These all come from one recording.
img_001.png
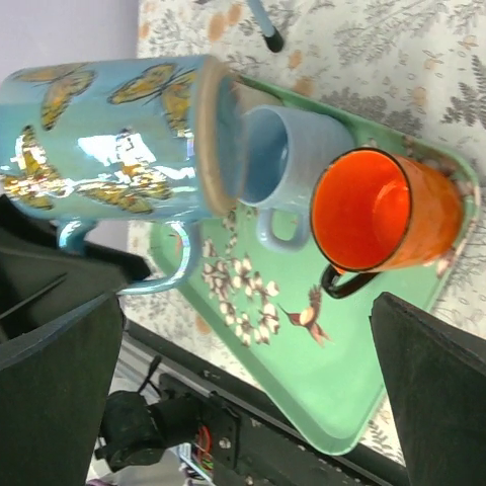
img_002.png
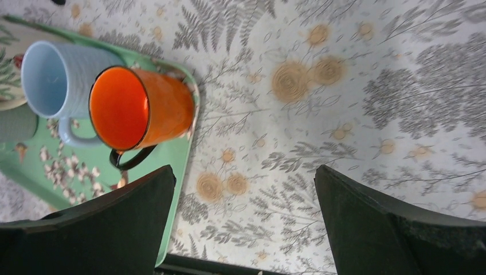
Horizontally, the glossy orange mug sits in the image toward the left.
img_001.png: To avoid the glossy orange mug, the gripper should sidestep left.
